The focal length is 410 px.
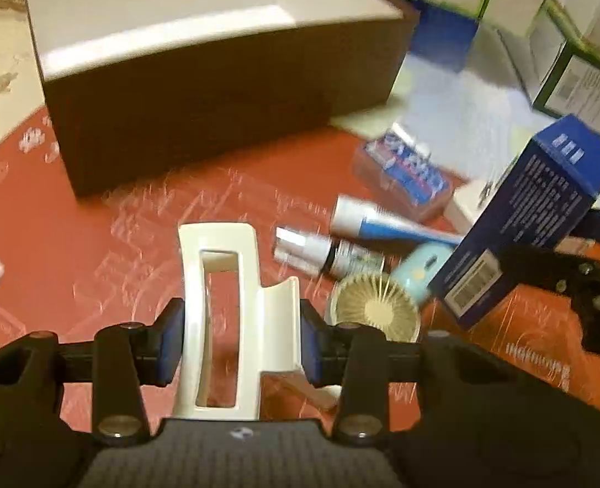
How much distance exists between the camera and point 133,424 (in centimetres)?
6.1

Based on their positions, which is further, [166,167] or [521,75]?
[521,75]

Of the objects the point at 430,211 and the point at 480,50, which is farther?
the point at 480,50

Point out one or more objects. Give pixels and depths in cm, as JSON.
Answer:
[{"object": "white hair clip", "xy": [222, 299], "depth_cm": 27.7}, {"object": "flat blue packet", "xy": [404, 172], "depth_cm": 34.6}, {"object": "little bottle", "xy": [316, 249], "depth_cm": 29.5}, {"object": "toothpaste tube", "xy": [385, 224], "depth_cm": 30.9}, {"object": "small round fan", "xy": [373, 307], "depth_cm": 26.2}, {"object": "brown box", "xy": [219, 105], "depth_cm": 30.3}]

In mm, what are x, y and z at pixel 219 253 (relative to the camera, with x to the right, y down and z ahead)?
(-30, 4, 153)

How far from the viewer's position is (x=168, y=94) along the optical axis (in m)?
0.27

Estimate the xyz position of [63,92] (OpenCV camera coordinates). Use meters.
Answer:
(-0.145, -0.093, 0.211)

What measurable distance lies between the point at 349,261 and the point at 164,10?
15.20 inches

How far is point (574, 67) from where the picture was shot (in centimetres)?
44.3

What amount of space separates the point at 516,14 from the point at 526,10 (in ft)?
0.05

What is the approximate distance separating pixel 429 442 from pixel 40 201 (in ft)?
1.07

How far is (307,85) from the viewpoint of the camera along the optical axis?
1.122ft

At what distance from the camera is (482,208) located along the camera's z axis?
34.6cm

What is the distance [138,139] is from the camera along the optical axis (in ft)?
0.93

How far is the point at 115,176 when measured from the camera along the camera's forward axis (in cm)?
29.9

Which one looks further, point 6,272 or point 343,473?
point 6,272

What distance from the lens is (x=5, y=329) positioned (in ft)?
0.73

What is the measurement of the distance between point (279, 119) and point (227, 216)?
0.11 m
